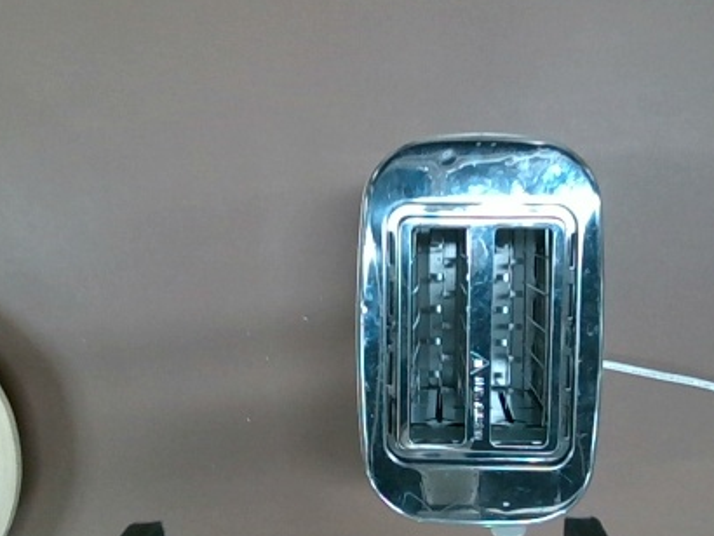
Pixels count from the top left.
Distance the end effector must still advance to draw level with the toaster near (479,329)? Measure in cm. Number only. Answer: 25.2
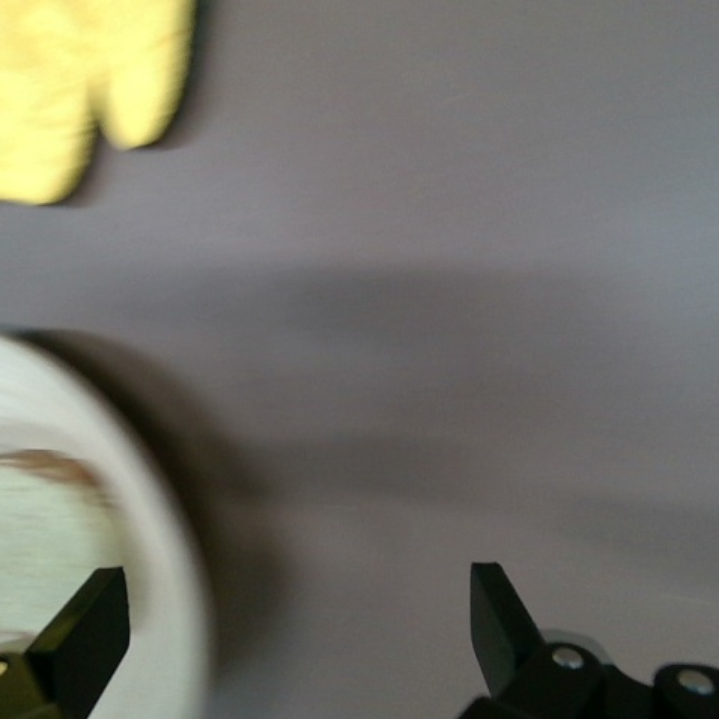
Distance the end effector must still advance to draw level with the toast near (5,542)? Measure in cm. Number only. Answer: 19.3
